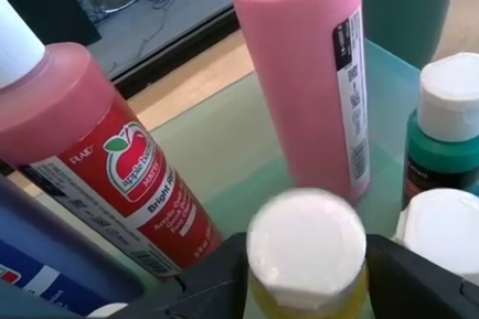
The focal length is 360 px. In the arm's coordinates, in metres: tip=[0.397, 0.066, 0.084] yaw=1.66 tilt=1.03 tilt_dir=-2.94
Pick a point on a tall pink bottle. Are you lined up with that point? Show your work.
Tall pink bottle: pixel (309, 74)
Spot straight below the gripper: (305, 249)
Gap right in the picture ≈ 0.006 m
Gap up in the picture ≈ 0.071 m
Picture right, in the arm's axes = (cos(yaw), sin(yaw)) = (cos(1.66), sin(1.66)) = (-0.089, 0.996)
Picture up, in the arm's axes = (-sin(yaw), cos(yaw)) = (-0.996, -0.089)
Move = gap right · picture right + gap up · picture up = 0.006 · (-0.089, 0.996) + 0.071 · (-0.996, -0.089) = (-0.071, 0.000) m
New position = tip + move = (0.397, 0.066) + (-0.071, 0.000) = (0.326, 0.066) m
Length of the move = √((-0.071)² + 0.000²) = 0.071 m
Lined up (within 0.02 m)? 0.071 ≥ 0.02, so no
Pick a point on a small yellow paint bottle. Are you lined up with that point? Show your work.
Small yellow paint bottle: pixel (309, 265)
Spot straight below the gripper: (305, 249)
Gap right in the picture ≈ 0.002 m
Gap up in the picture ≈ -0.013 m
Picture right, in the arm's axes = (cos(yaw), sin(yaw)) = (cos(1.66), sin(1.66)) = (-0.089, 0.996)
Picture up, in the arm's axes = (-sin(yaw), cos(yaw)) = (-0.996, -0.089)
Move = gap right · picture right + gap up · picture up = 0.002 · (-0.089, 0.996) + (-0.013) · (-0.996, -0.089) = (0.013, 0.003) m
New position = tip + move = (0.397, 0.066) + (0.013, 0.003) = (0.410, 0.069) m
Length of the move = √(0.013² + 0.003²) = 0.013 m
Lined up (within 0.02 m)? 0.013 < 0.02, so yes
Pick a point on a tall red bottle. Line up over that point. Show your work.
Tall red bottle: pixel (93, 150)
Spot straight below the gripper: (305, 249)
Gap right in the picture ≈ -0.075 m
Gap up in the picture ≈ 0.039 m
Picture right, in the arm's axes = (cos(yaw), sin(yaw)) = (cos(1.66), sin(1.66)) = (-0.089, 0.996)
Picture up, in the arm's axes = (-sin(yaw), cos(yaw)) = (-0.996, -0.089)
Move = gap right · picture right + gap up · picture up = -0.075 · (-0.089, 0.996) + 0.039 · (-0.996, -0.089) = (-0.032, -0.078) m
New position = tip + move = (0.397, 0.066) + (-0.032, -0.078) = (0.365, -0.012) m
Length of the move = √((-0.032)² + (-0.078)²) = 0.084 m
Lined up to begin with (within 0.02 m)? 0.084 ≥ 0.02, so no
